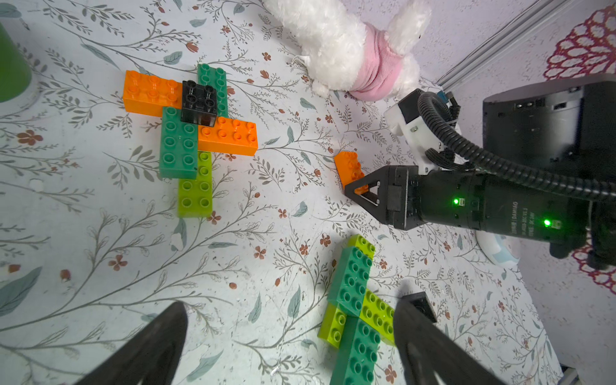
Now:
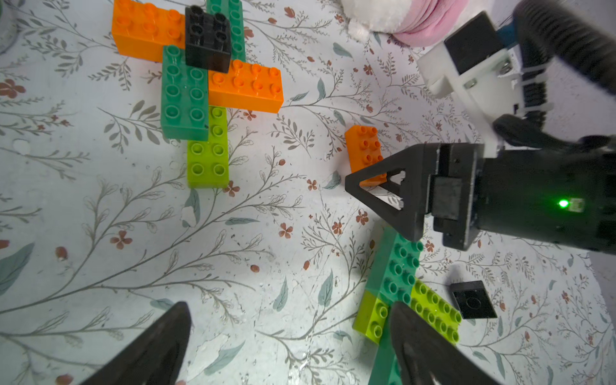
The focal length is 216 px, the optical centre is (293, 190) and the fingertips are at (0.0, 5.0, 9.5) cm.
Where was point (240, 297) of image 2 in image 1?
[220, 311]
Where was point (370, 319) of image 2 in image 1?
[331, 326]
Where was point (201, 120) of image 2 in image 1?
[192, 164]
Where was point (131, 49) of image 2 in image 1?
[136, 108]
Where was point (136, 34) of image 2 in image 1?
[142, 98]
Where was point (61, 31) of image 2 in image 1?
[76, 91]
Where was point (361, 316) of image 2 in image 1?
[325, 325]
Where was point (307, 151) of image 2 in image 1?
[278, 185]
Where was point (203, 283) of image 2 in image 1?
[188, 299]
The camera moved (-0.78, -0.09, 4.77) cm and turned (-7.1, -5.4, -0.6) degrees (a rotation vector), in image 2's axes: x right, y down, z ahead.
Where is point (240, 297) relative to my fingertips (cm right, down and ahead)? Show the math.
Match in image 1: (220, 311)
Lens distortion: small, but non-square pixels can throw off triangulation
Depth by eye ≈ 17.8 cm
Right of the camera ≈ -4.3 cm
Down from the camera ≈ 8.3 cm
From the fingertips = (right, down, depth) - fingertips = (-4.3, 8.3, 17.8) - (0.0, 5.0, 9.5) = (-4.3, 3.3, 8.3) cm
Would closing now pinch that exact spot? no
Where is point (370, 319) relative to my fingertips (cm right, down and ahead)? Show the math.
Match in image 1: (331, 326)
Lens distortion: small
With the camera's turn undone = (331, 326) rotated by (7.1, 5.4, 0.6) degrees = (348, 294)
Parallax in y = 294 - 319 = -25 px
Pixels from centre = 294 - 190 = 104 px
Depth = (focal length * move down - pixels from centre * move ahead) / parallax = (216 * (-0.09) - 104 * 4.77) / (-25) = (-19.44 - 496.08) / (-25) = -515.52 / (-25) = 20.6 cm
Right of the camera ≈ 7.4 cm
Down from the camera ≈ 11.6 cm
From the fingertips = (right, down, depth) - fingertips = (7.4, 11.6, 20.6) - (0.0, 5.0, 9.5) = (7.4, 6.6, 11.1) cm
Would closing now pinch that exact spot? no
